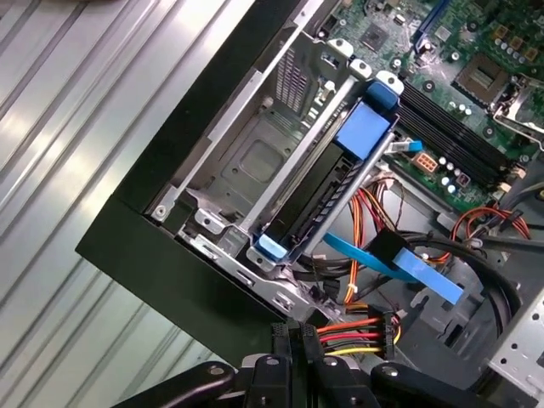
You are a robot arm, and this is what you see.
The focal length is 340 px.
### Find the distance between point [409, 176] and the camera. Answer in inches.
13 in.

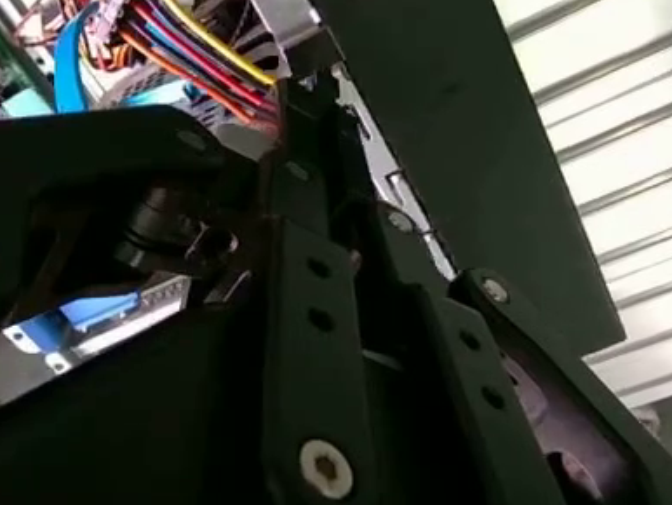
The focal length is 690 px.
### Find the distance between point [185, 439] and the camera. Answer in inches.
3 in.

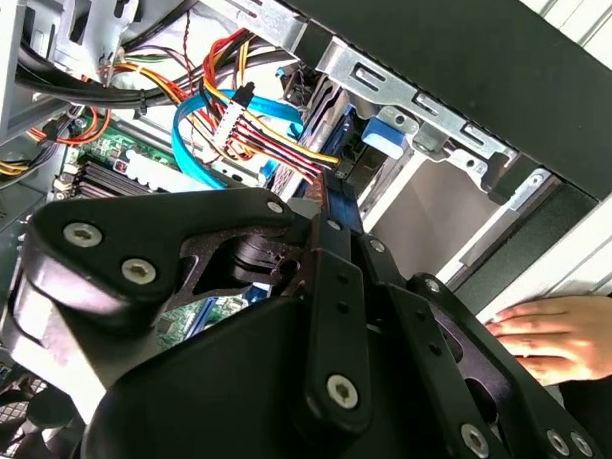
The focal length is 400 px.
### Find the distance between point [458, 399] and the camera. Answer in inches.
3 in.

